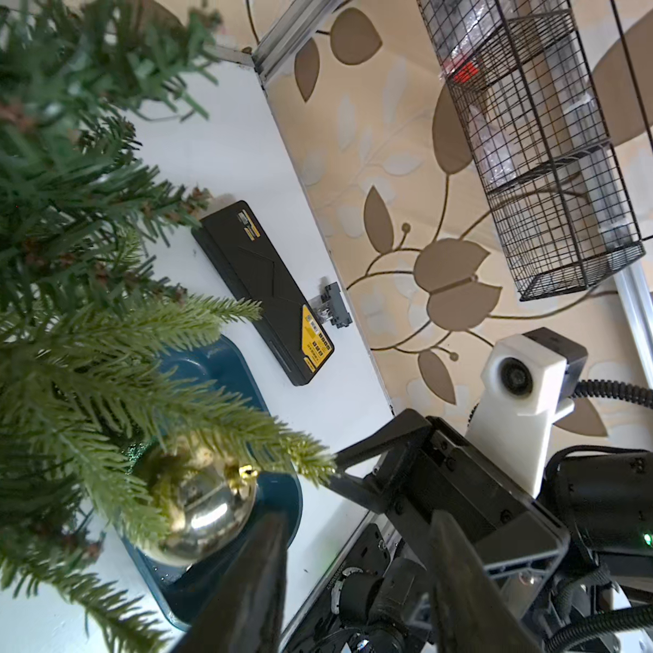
1. Along the line the hand is pointing, how far ahead of the fingertips does the black case @ <267, 288> lie?
a. 75.5 centimeters
b. 41.0 centimeters
b
2. What is the projected distance from the fingertips to the shiny gold ball @ <199, 509> along the approach direction?
a. 2.9 centimeters
b. 4.2 centimeters
b
3. Figure out whether the black case @ <267, 288> lies left or right of the hand.
a. left
b. right
a
4. Work out how far left or right the shiny gold ball @ <199, 509> is from the claw.
a. right by 6.7 centimeters
b. left by 6.7 centimeters
b
